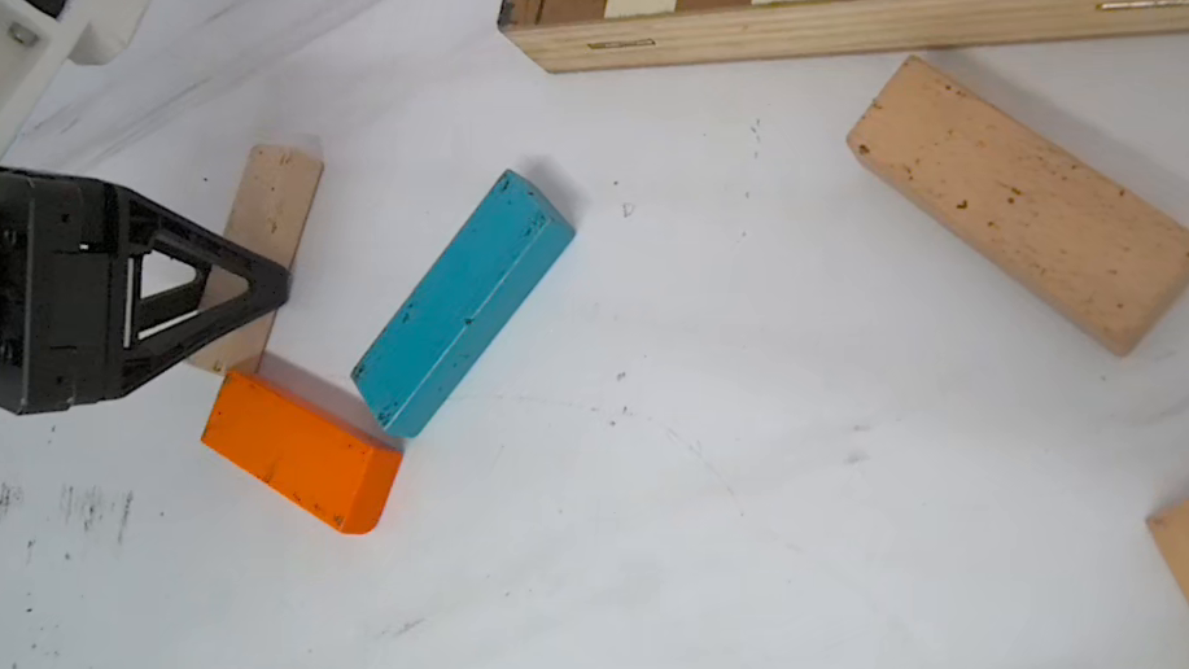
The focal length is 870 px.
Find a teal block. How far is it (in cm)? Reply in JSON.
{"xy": [520, 234], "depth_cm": 28.7}
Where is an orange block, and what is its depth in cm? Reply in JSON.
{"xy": [269, 433], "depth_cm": 31.8}
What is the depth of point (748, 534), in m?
0.24
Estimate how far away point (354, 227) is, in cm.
34.6
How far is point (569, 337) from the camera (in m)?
0.29
